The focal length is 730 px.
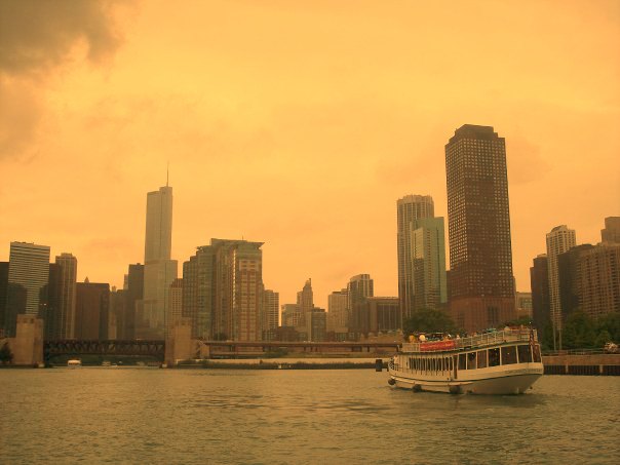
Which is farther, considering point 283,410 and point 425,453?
point 283,410

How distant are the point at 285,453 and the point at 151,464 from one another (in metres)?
8.22

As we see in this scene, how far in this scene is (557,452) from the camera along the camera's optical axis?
43625 mm

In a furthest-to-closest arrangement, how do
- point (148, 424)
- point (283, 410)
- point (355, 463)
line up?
point (283, 410)
point (148, 424)
point (355, 463)

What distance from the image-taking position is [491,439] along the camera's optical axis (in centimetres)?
4831

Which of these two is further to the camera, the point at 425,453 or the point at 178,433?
the point at 178,433

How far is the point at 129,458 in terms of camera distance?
44.0 meters

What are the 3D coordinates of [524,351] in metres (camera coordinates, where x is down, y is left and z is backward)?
(11.75, -21.13, -72.25)

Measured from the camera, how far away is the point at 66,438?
52812 millimetres

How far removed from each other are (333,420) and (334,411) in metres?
8.89

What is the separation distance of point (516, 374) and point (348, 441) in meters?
29.2

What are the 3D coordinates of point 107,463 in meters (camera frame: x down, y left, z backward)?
(13.39, 11.76, -42.44)

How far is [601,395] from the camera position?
79.7 metres

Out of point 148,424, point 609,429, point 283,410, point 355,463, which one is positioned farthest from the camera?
point 283,410

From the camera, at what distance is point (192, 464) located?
41.7 m

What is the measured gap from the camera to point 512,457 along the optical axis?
42125mm

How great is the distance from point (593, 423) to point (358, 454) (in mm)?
22025

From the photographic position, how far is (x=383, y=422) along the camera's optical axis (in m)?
59.7

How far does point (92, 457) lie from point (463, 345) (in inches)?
1797

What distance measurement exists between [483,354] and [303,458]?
37.2 metres

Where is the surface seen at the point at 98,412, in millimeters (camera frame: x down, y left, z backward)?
(18178, 21450, -74062)

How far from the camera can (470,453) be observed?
43.5m
